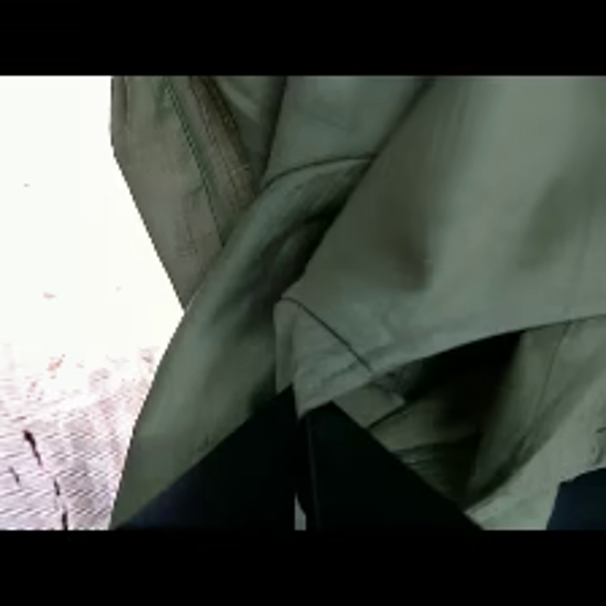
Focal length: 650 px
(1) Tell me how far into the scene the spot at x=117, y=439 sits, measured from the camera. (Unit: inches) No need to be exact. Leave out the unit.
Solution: 9
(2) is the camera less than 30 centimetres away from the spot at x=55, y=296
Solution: Yes
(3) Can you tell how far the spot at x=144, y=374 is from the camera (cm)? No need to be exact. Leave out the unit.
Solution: 23
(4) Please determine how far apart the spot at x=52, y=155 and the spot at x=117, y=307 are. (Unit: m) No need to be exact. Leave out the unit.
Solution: 0.05
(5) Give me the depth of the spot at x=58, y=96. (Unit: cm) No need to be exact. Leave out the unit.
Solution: 20
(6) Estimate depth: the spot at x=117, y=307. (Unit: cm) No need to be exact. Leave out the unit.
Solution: 23
